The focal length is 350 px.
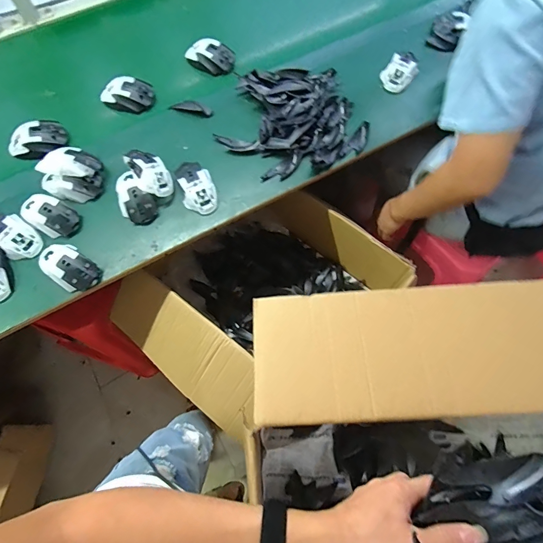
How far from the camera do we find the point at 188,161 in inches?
29.20

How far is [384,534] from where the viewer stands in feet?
0.966

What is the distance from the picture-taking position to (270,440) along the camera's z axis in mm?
559

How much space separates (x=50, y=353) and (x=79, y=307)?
57.4 cm

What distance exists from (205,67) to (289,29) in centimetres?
45.5

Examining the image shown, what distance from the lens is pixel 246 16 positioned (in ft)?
3.536

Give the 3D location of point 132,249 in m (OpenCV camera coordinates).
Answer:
(-0.264, -0.041, 0.671)

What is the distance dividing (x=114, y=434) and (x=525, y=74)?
4.768 feet

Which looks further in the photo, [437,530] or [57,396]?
[57,396]

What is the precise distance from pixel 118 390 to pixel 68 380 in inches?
7.22

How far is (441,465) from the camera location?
1.047ft

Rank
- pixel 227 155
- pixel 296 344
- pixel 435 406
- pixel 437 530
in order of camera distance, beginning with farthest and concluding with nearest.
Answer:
pixel 227 155, pixel 296 344, pixel 435 406, pixel 437 530

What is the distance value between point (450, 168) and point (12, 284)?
2.708 ft

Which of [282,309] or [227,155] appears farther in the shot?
[227,155]

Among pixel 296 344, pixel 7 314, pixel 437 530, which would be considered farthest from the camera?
pixel 7 314

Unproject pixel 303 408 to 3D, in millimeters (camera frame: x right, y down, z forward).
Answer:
(41, 177, 459)

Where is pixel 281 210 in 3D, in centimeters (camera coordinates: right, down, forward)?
(2.8, -17.6, 101.6)

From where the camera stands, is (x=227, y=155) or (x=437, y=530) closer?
(x=437, y=530)

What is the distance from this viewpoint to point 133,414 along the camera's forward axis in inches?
49.17

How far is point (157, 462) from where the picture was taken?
1.835 ft

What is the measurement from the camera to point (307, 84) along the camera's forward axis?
786 millimetres

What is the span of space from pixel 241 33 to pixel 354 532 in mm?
1251

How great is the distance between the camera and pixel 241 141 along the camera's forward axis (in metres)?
0.765
